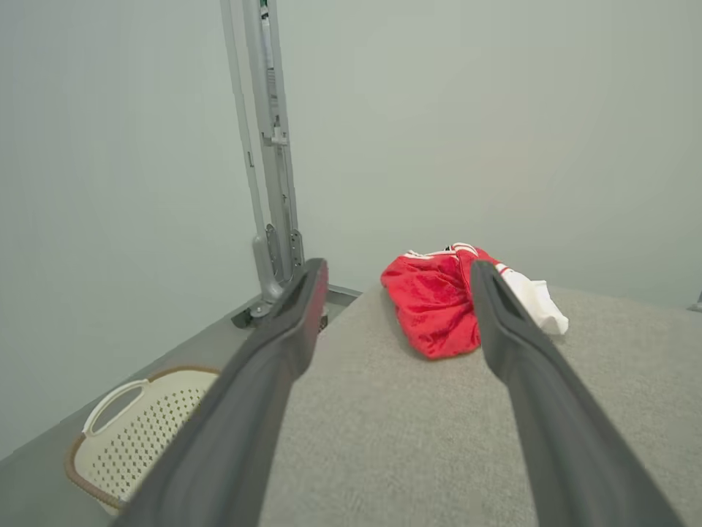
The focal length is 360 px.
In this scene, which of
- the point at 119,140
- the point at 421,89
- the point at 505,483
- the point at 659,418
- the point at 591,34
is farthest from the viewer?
the point at 421,89

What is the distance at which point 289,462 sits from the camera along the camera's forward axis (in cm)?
27.5

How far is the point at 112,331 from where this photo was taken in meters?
0.727

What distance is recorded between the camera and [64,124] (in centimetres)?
59.0

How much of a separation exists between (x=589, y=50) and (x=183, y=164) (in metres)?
0.805

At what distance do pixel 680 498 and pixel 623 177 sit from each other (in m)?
0.583

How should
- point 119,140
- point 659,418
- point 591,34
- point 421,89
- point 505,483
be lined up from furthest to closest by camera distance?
point 421,89
point 119,140
point 591,34
point 659,418
point 505,483

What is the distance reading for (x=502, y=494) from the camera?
0.761 feet

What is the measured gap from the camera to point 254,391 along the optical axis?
70 millimetres

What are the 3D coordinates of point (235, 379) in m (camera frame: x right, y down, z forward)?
(-0.022, 0.022, 0.071)

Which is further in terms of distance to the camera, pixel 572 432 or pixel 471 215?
pixel 471 215

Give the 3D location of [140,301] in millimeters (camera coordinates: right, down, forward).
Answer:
(-422, 75, 759)

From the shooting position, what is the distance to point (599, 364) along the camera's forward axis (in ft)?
1.034

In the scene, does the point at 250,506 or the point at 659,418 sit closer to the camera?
the point at 250,506

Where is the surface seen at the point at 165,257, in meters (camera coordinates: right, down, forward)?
(-0.385, -0.014, 0.785)

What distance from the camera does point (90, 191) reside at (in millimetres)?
642

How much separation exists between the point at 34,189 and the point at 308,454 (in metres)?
0.605

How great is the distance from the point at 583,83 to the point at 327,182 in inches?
23.87

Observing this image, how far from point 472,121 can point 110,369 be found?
0.872 metres

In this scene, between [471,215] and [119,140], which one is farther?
[471,215]

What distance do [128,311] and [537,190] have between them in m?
0.853

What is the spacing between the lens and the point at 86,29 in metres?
0.578

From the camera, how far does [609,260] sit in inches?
26.37
